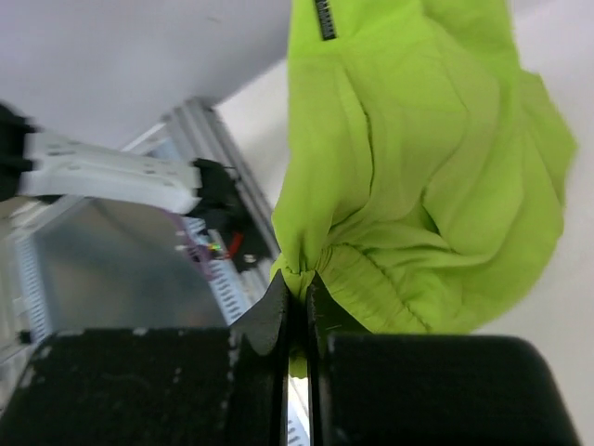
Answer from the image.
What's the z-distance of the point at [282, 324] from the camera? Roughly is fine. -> 82 millimeters
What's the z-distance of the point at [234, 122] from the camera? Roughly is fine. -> 678 millimeters
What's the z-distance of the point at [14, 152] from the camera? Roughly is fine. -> 356 millimeters
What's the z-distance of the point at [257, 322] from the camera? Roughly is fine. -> 82 millimeters
